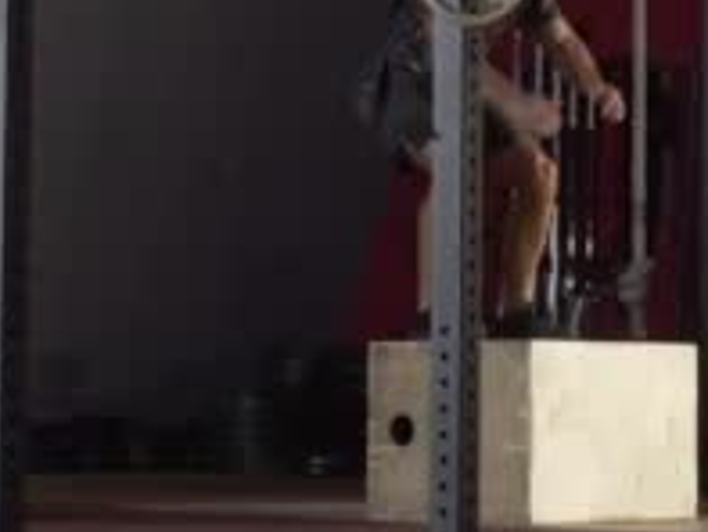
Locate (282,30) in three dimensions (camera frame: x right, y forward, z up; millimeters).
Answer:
(-238, 10342, 780)

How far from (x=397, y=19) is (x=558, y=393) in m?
0.99

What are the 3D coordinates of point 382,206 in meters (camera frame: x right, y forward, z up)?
(0.10, 10.96, 0.21)

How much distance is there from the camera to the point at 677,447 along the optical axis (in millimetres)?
7255

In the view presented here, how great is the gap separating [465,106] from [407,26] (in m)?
2.46

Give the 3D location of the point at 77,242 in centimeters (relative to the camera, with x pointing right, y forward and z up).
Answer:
(-89, 998, 7)

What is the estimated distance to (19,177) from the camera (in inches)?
164

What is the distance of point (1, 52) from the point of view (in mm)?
4134

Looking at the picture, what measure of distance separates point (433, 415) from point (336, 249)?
618 cm

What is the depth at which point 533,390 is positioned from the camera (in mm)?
6744

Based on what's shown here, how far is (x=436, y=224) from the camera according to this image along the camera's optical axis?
468 cm

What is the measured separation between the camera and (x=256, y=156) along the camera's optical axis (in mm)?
10417

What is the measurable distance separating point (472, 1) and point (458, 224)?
385 millimetres

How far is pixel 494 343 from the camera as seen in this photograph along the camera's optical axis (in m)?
6.85

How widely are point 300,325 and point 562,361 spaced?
3923 mm

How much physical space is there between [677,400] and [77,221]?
10.4ft

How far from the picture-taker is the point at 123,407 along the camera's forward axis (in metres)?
10.2

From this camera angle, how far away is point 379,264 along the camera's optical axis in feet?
36.0
